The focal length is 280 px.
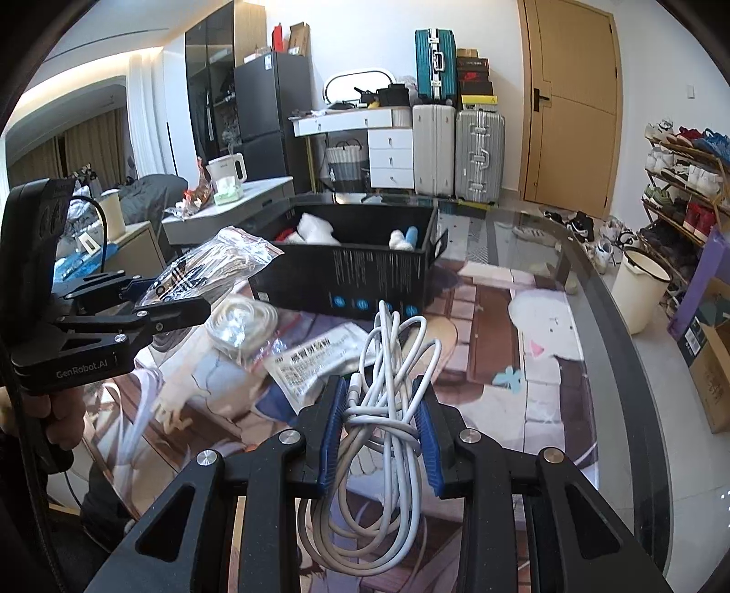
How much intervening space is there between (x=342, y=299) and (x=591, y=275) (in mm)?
348

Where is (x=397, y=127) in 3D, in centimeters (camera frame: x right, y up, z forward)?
(13.2, 135.4, 167.9)

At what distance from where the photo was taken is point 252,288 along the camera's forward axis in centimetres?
26.5

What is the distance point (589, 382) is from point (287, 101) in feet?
8.589

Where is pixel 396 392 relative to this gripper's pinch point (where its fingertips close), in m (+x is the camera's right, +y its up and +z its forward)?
(0.006, 0.006, -0.020)

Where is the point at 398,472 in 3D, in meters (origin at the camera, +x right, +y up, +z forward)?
(0.008, -0.059, 0.093)

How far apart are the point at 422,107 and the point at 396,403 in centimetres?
203.7

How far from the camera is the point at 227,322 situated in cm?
23.0

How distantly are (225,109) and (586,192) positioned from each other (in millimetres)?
3471

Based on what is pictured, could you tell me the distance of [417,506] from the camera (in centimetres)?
8.4

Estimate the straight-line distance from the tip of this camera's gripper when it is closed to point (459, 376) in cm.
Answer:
9.2

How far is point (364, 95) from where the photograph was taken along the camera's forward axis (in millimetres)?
1691

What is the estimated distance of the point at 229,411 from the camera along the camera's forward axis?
0.179 meters

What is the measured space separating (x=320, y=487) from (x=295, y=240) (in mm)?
279

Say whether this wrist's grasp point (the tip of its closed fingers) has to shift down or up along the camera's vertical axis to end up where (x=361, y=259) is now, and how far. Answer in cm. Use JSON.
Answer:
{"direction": "up", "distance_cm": 8.0}

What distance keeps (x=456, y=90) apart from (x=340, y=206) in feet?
6.212

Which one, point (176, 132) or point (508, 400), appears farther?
point (176, 132)

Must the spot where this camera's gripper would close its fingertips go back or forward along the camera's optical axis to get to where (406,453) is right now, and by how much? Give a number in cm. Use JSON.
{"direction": "back", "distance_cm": 3.3}

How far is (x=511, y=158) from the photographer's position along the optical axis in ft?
6.208

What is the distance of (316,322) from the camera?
0.254 m

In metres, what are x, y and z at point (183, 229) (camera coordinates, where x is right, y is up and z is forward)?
(-0.949, 0.420, 1.068)

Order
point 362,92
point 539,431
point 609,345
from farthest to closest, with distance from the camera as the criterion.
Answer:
point 362,92 → point 609,345 → point 539,431

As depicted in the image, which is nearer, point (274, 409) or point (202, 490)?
point (202, 490)

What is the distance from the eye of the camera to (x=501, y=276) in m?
0.308

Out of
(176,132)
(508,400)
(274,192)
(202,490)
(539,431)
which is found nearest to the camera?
(202,490)

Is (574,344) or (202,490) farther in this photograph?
(574,344)

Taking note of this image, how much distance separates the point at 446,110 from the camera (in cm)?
147.3
